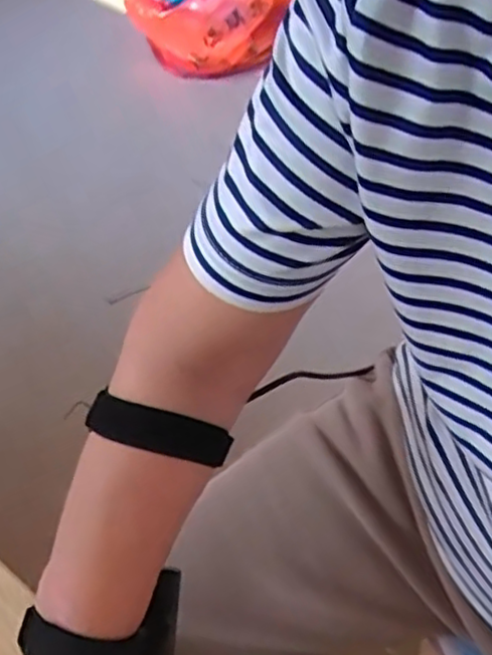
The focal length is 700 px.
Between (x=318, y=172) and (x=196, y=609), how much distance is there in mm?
324

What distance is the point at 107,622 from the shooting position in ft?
1.063

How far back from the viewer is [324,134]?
0.885 ft

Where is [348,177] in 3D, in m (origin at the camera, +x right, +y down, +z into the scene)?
(0.039, -0.056, 0.269)

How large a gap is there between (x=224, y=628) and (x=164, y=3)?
147.4 centimetres

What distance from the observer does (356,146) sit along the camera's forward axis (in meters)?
0.255

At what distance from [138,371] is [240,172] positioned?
0.349 ft

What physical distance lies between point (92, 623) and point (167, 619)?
0.184 feet

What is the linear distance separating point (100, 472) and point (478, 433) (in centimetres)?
18.5

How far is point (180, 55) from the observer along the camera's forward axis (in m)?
1.580

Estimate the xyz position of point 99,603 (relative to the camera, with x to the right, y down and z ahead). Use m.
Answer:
(-0.071, 0.133, 0.325)

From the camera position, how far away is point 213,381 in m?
0.336

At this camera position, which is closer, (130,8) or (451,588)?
(451,588)

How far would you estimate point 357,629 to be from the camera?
474 millimetres

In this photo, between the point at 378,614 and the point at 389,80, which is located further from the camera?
the point at 378,614

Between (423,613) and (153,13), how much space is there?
4.665ft

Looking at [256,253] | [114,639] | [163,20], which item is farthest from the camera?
[163,20]

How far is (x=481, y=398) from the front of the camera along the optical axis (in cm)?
31.9

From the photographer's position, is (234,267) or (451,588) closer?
(234,267)

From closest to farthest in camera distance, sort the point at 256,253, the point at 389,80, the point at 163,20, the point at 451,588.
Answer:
the point at 389,80, the point at 256,253, the point at 451,588, the point at 163,20

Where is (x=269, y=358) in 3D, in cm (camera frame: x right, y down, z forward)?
(1.2, 1.6, 35.0)

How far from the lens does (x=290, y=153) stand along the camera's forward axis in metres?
0.277

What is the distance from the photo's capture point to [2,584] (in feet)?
1.561
